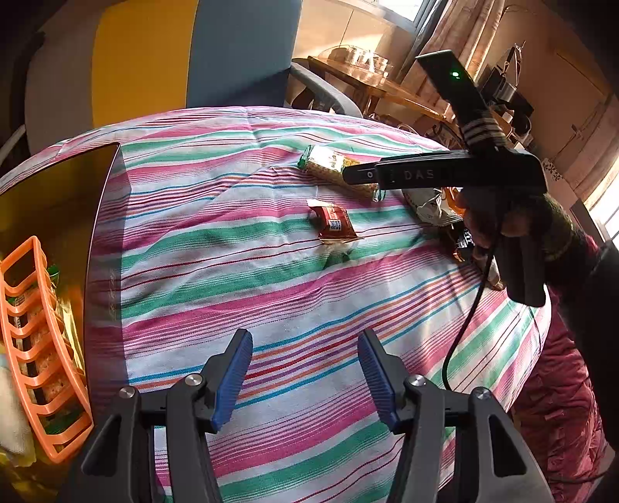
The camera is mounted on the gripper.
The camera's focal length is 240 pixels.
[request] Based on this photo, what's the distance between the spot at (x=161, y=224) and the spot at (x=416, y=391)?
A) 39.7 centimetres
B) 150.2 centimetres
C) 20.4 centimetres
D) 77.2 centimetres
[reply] C)
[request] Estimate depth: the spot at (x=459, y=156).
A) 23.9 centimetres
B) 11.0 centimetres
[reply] B)
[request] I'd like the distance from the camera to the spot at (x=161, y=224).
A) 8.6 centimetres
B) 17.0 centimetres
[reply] B)
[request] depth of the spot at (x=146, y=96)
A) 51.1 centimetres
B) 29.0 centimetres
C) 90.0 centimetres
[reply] A)
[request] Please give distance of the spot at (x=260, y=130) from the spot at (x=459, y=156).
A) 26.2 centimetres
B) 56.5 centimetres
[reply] A)
